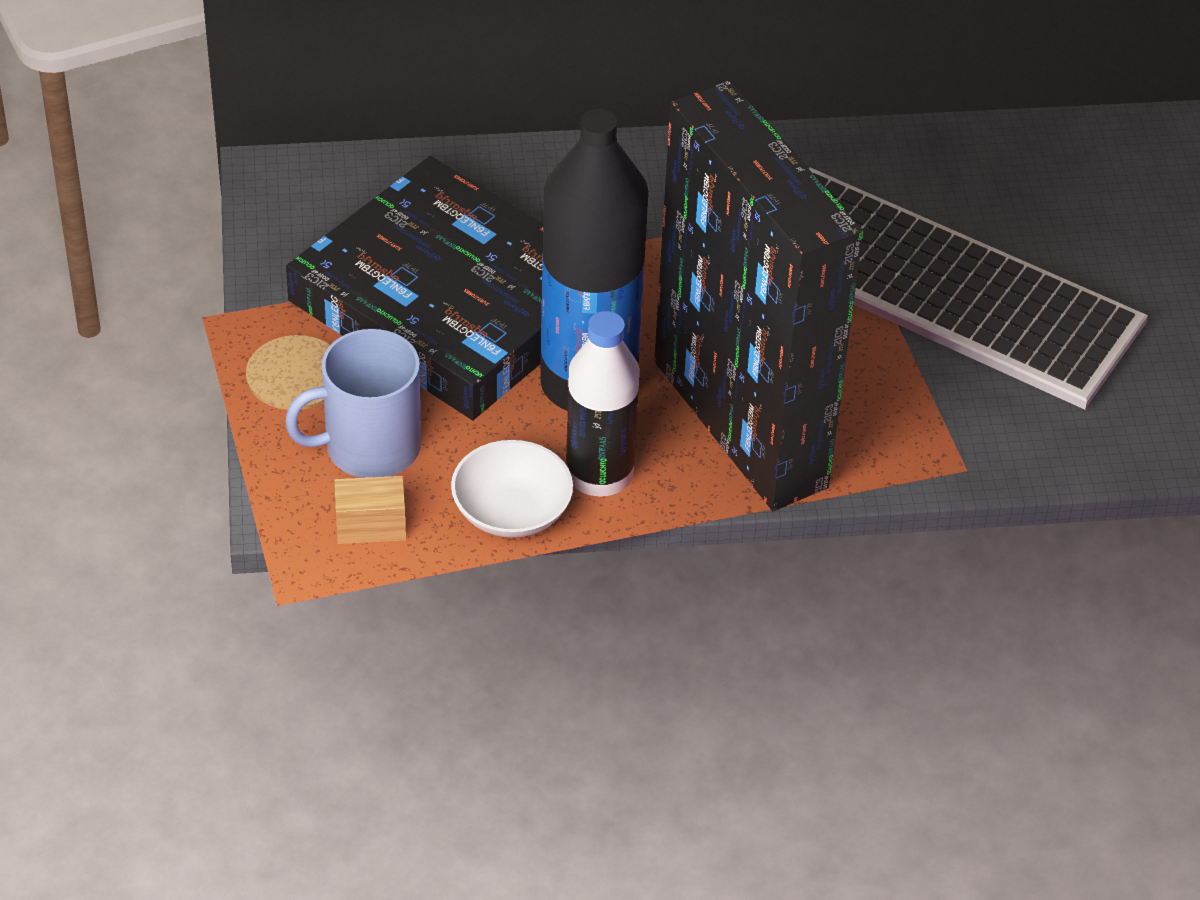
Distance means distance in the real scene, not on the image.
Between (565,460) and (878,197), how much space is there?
17.42 inches

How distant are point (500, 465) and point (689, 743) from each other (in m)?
0.789

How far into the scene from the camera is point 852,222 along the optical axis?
7.608 ft

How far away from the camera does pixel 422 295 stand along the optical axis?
2625 mm

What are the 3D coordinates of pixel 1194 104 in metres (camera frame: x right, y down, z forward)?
(0.591, -0.344, 2.900)

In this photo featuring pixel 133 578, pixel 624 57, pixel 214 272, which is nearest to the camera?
pixel 624 57

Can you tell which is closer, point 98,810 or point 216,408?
point 98,810

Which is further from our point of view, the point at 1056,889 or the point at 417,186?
the point at 1056,889

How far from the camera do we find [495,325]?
2603 mm

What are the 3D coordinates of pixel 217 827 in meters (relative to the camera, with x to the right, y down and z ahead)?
(-0.413, 0.407, 3.144)

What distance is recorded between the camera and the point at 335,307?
2632 millimetres

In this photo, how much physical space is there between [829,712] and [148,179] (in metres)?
1.197

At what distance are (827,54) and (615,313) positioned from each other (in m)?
0.692

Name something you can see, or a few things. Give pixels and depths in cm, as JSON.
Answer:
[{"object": "bottle", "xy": [590, 248], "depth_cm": 244.3}, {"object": "box", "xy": [754, 293], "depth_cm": 239.9}]

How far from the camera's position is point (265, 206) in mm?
2764

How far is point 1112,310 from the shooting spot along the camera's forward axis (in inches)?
105.54

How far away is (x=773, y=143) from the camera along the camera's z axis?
237.8 cm

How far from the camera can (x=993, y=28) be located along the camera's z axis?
3.008 meters
